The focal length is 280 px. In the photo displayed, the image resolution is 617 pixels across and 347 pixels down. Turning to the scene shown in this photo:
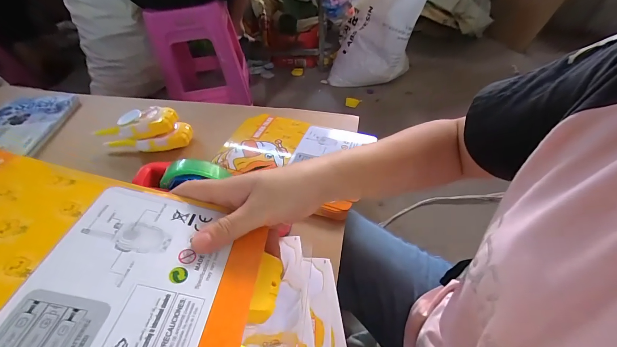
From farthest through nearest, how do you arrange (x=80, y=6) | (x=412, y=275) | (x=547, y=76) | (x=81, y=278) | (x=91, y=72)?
(x=91, y=72)
(x=80, y=6)
(x=412, y=275)
(x=547, y=76)
(x=81, y=278)

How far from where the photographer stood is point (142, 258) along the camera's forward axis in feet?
0.649

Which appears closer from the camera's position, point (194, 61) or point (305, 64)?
point (194, 61)

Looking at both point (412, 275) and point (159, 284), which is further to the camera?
point (412, 275)

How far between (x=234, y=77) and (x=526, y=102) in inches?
42.12

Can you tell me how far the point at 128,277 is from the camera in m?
0.187

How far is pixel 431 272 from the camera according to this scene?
1.441ft

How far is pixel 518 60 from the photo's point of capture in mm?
1466

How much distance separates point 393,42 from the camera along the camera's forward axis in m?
1.192

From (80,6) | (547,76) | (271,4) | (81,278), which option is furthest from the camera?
(271,4)

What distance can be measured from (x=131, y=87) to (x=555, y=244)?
159.8cm

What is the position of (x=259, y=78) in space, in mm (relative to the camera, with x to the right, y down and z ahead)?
(-271, -522, 1547)

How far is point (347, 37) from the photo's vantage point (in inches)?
54.67

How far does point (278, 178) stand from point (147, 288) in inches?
4.66

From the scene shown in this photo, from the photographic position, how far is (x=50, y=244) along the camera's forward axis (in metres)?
0.188

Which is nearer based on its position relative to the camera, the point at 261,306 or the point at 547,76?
the point at 261,306

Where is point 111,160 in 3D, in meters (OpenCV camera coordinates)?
(-0.387, -0.026, 0.550)

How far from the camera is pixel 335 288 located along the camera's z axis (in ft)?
1.195

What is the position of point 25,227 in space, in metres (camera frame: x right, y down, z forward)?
(-0.194, 0.037, 0.192)

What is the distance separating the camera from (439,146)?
31.9 cm

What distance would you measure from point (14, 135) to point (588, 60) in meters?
0.929

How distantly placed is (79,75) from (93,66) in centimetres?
53.3

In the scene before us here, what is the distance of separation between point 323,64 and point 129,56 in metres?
0.943
